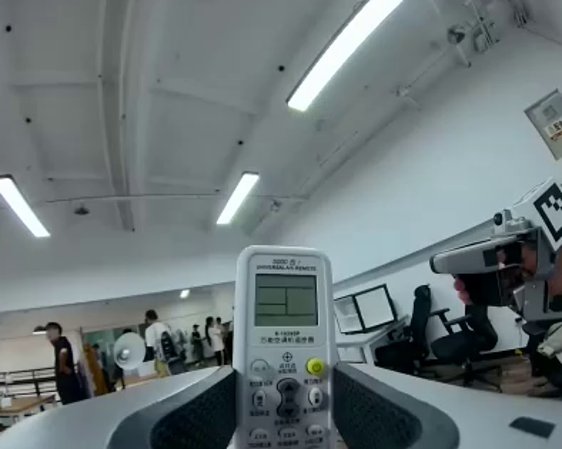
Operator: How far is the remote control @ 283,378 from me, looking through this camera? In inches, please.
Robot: Approximately 3.0in.
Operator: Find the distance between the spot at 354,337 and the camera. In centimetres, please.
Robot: It's about 211.8cm away.
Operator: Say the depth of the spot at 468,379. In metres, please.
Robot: Somewhere near 1.210m.
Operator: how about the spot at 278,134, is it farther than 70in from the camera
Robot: Yep.
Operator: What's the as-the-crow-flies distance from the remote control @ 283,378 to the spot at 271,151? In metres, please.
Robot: Approximately 3.008m.
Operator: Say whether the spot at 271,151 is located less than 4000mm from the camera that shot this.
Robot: Yep.
